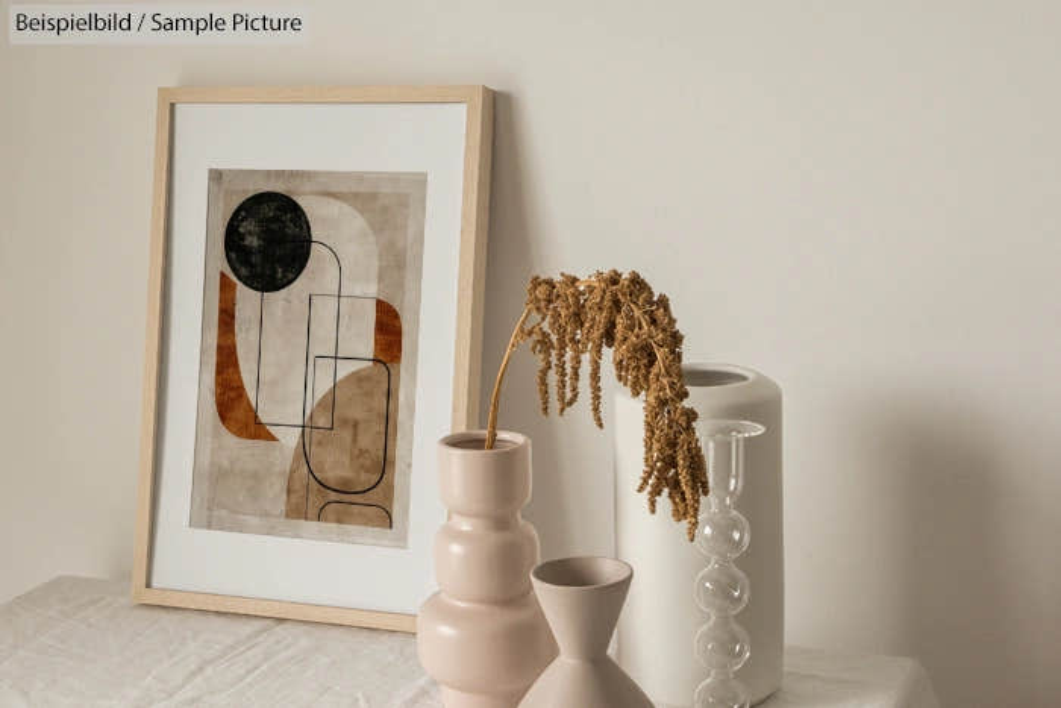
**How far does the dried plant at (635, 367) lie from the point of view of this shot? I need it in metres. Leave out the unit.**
1.363

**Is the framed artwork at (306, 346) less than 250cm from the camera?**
yes

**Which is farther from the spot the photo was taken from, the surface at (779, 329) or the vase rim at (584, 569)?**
surface at (779, 329)

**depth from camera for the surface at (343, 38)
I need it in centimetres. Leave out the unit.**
174.1

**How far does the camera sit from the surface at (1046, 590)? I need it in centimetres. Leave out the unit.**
161.2

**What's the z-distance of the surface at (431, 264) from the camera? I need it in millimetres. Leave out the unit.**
1692

